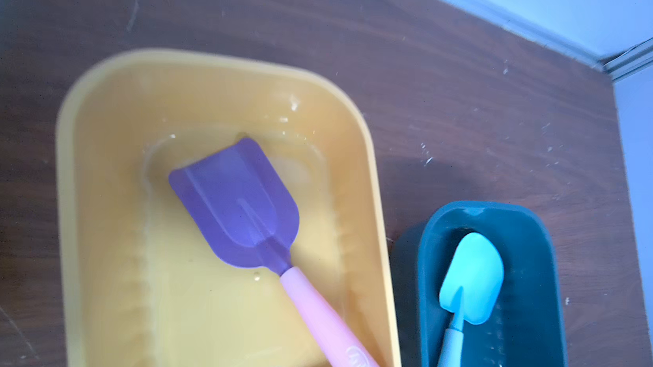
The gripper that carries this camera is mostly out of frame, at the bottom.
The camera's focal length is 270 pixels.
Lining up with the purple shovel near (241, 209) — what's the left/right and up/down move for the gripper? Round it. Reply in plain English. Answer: I'd say 8 cm to the left and 1 cm up.
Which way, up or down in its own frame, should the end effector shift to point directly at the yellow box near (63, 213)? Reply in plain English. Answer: To aim directly at the yellow box near (63, 213), the end effector must shift, in its own frame, up.
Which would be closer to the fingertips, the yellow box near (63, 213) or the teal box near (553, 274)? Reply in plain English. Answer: Closer one's the yellow box.
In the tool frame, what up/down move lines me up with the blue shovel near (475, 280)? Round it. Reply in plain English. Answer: In the end effector's frame, the vertical correction needed to align with the blue shovel near (475, 280) is 10 cm down.
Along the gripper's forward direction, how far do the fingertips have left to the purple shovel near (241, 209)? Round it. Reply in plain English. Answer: Roughly 11 cm.
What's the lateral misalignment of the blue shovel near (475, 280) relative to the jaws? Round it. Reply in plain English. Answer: Estimate: 13 cm to the right.
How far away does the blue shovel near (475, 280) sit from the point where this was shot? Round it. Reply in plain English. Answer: The depth is 28 cm.
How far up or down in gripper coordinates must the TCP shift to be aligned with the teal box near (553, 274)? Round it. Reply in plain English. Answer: In the gripper frame, the vertical correction needed to align with the teal box near (553, 274) is 8 cm down.
